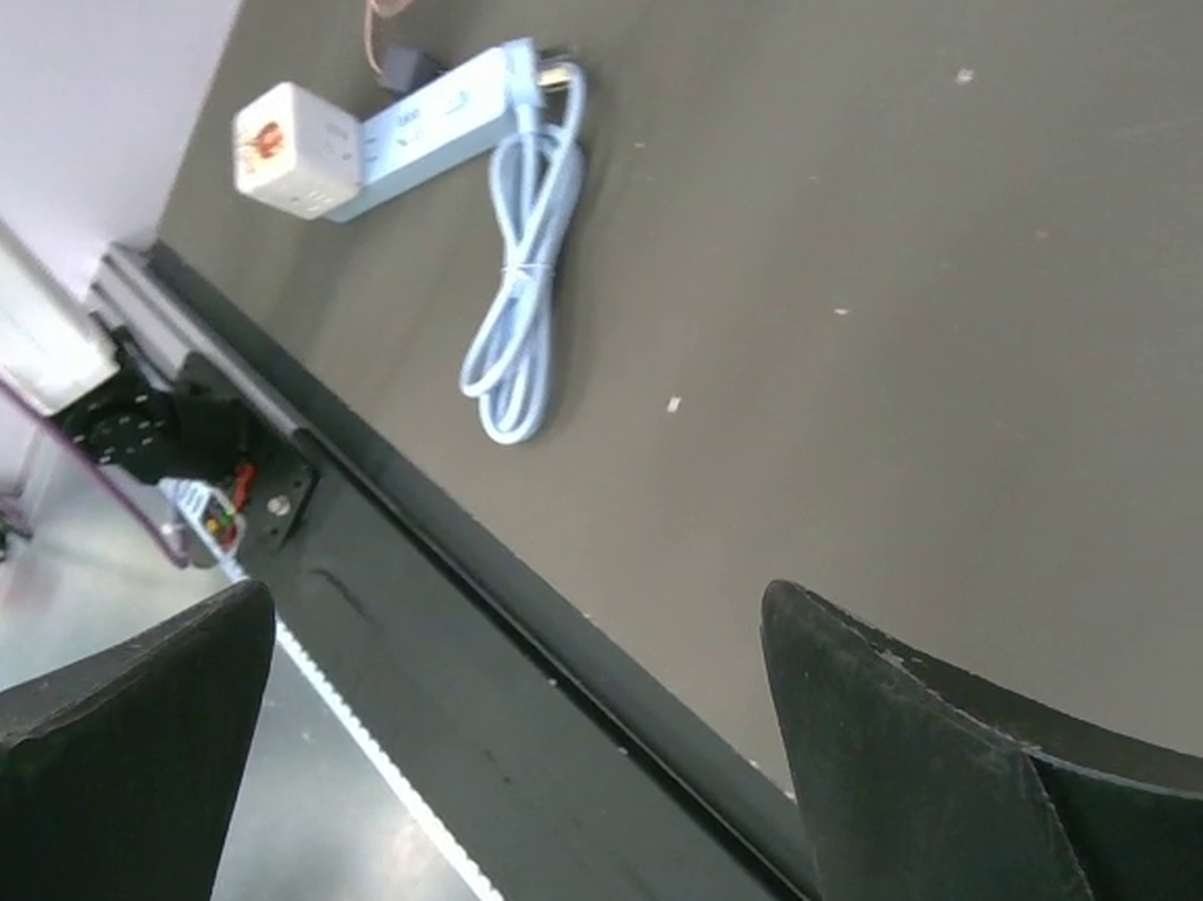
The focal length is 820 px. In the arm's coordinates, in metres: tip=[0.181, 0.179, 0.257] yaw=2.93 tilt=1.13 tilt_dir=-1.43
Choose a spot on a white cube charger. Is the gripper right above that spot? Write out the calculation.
White cube charger: pixel (294, 144)
Spot straight below the gripper: (858, 601)
Offset right in the picture ≈ -0.282 m
Offset up in the picture ≈ 0.264 m
Picture right, in the arm's axes = (cos(yaw), sin(yaw)) = (cos(2.93), sin(2.93)) = (-0.978, 0.210)
Picture up, in the arm's axes = (-sin(yaw), cos(yaw)) = (-0.210, -0.978)
Move = offset right · picture right + offset up · picture up = -0.282 · (-0.978, 0.210) + 0.264 · (-0.210, -0.978) = (0.220, -0.317) m
New position = tip + move = (0.181, 0.179) + (0.220, -0.317) = (0.401, -0.138) m
Length of the move = √(0.220² + (-0.317)²) = 0.386 m
Lined up (within 0.02 m)? 0.386 ≥ 0.02, so no
